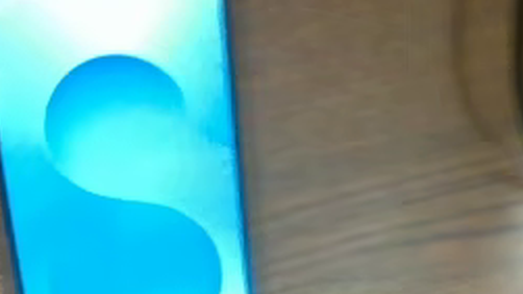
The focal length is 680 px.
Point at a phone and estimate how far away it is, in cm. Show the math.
Pixel: (109, 78)
Edges: (4, 212), (240, 185)
Apparent span = sqrt((240 - 4)^2 + (212 - 185)^2) = 238 px
Physical span ≈ 7.4 cm
Distance = focal length * physical span / apparent span = 680 * 7.4 / 238 = 21.1 cm
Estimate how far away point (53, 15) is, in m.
0.203
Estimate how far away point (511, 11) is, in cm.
24.8
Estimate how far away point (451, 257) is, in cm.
26.0
